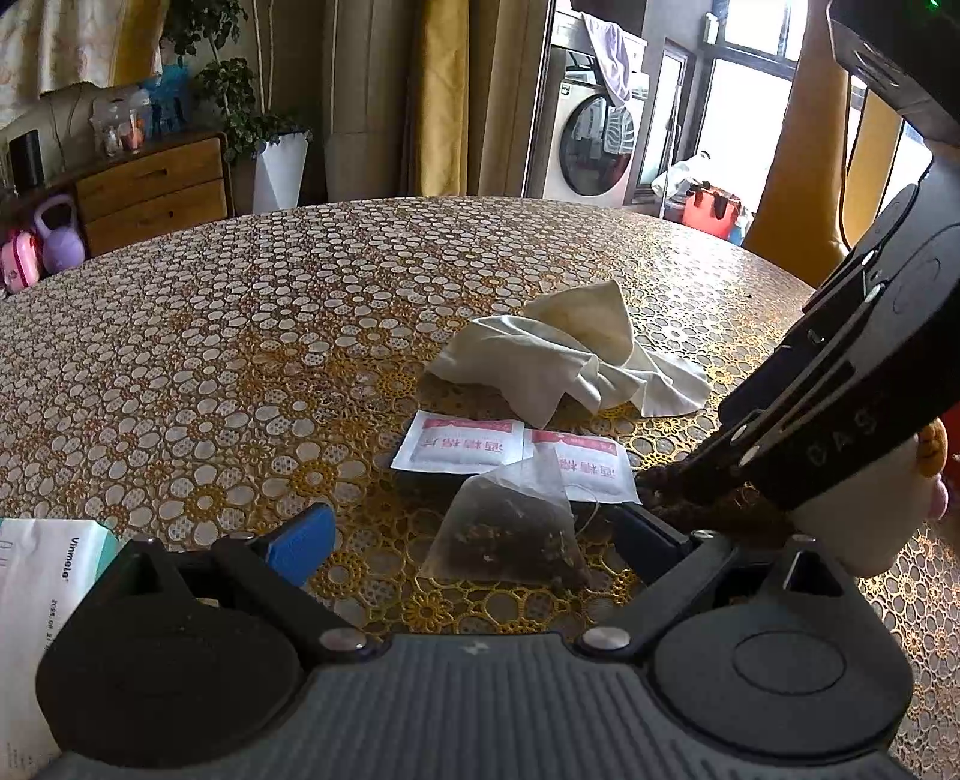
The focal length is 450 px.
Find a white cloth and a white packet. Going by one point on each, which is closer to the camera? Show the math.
White cloth: pixel (491, 350), depth ≈ 20.7 cm
White packet: pixel (438, 443), depth ≈ 17.6 cm
Depths: 17.6 < 20.7
Closer to the camera: white packet
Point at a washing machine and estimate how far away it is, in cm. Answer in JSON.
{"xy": [585, 144], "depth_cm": 153.1}
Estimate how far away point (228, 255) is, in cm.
31.4
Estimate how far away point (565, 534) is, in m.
0.141
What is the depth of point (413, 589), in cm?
13.8
